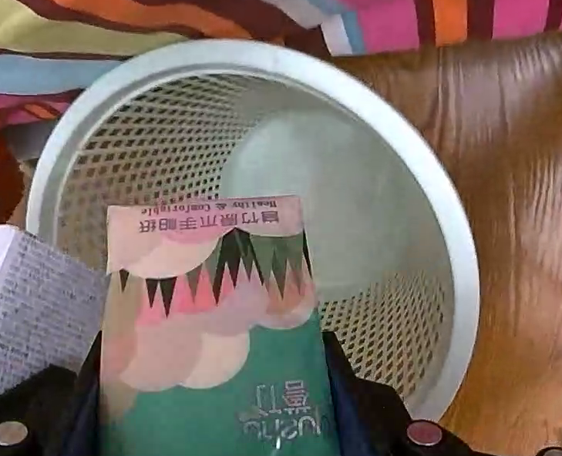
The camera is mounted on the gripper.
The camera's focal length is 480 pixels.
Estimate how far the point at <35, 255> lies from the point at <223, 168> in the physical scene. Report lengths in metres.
0.309 m
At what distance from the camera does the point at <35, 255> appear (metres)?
0.124 m
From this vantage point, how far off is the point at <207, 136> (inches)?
14.3 in
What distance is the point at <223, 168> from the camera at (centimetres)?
42.7 cm
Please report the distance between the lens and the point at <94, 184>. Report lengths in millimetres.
273 mm
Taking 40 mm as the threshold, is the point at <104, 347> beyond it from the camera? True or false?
true
